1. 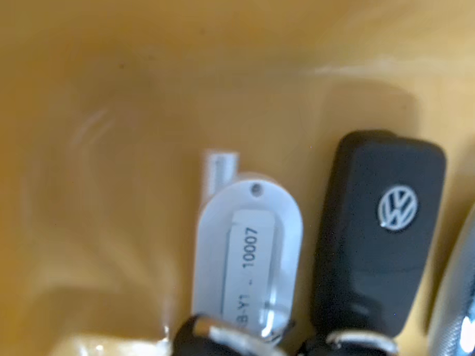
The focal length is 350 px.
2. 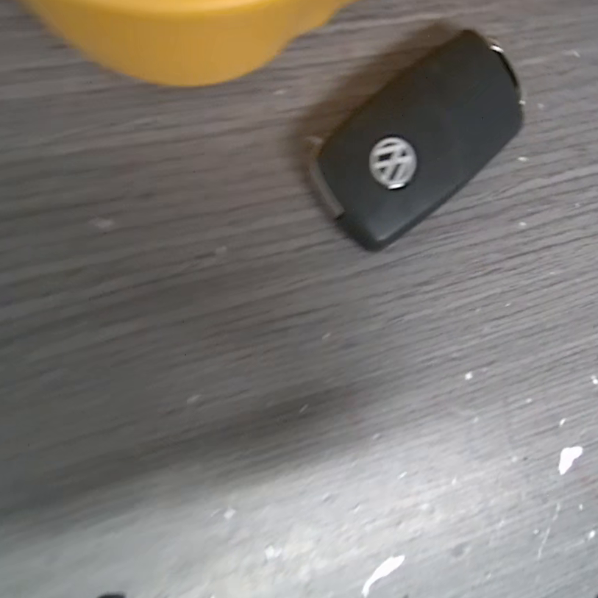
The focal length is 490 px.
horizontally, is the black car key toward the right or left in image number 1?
Right.

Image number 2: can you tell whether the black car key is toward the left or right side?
Right.

